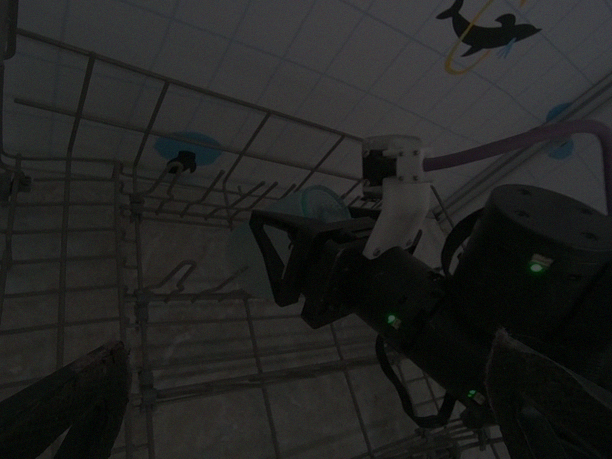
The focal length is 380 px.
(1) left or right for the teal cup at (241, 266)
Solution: Left.
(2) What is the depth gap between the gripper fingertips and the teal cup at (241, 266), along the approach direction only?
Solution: 20.9 cm.
